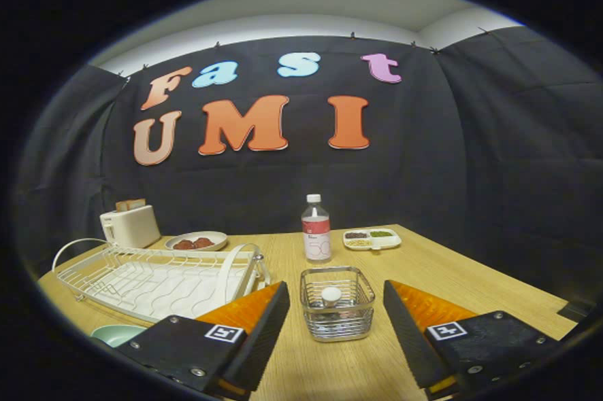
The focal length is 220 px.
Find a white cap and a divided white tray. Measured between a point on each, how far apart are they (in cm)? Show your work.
White cap: pixel (314, 198), depth ≈ 46.6 cm
Divided white tray: pixel (371, 238), depth ≈ 61.2 cm
Offset in the image plane ≈ 19.2 cm
Depth offset = 61.2 - 46.6 = 14.6 cm
Total distance = √(offset in the image plane² + depth offset²) = √(19.2² + 14.6²) = 24.1 cm
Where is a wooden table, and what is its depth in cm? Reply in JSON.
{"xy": [364, 370], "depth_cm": 17.3}
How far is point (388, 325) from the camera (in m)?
0.25
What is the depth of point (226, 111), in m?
0.70
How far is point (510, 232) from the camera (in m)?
0.67
